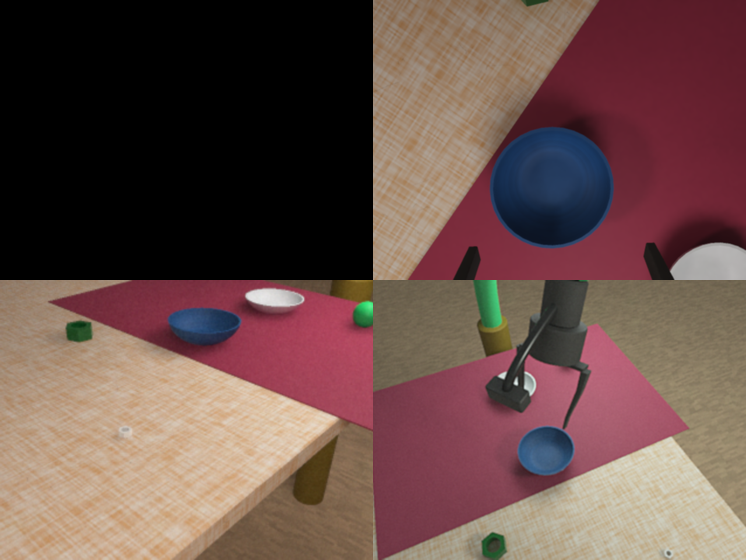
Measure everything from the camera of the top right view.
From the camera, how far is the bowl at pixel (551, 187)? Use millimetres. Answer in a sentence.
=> The distance between the lens and the bowl at pixel (551, 187) is 247 mm.
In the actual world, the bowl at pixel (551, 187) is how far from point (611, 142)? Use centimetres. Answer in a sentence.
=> A straight line from the bowl at pixel (551, 187) to point (611, 142) would be 7.9 cm long.
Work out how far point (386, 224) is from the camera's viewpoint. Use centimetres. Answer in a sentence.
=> Relative to the camera, point (386, 224) sits at a depth of 25.0 cm.
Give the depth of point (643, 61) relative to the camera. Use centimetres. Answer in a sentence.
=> Point (643, 61) is at a depth of 24.3 cm.
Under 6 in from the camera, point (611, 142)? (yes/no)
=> no
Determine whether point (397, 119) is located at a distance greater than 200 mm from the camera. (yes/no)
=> yes
